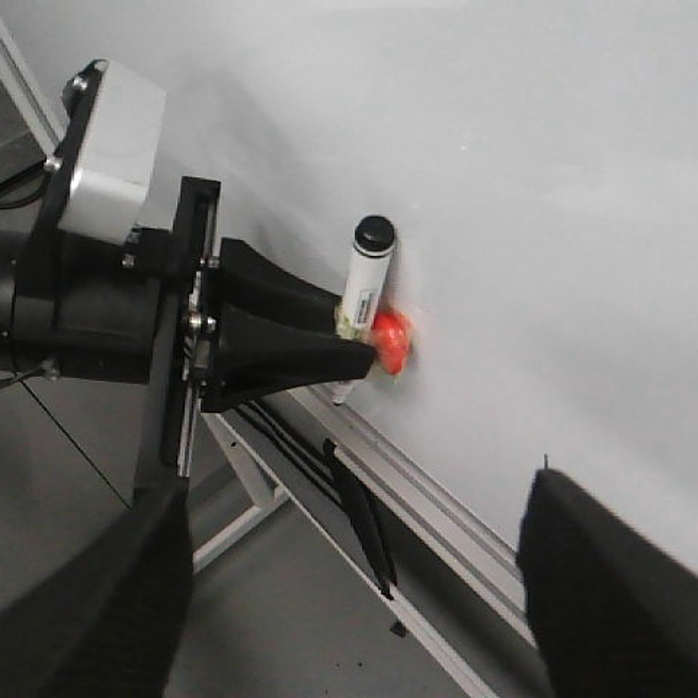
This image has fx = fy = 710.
1. depth from camera for the marker
(1) 20.6 inches
(2) 10.6 inches
(3) 5.4 inches
2
2. Side offset from my fingertips to the marker?
0.3 inches right
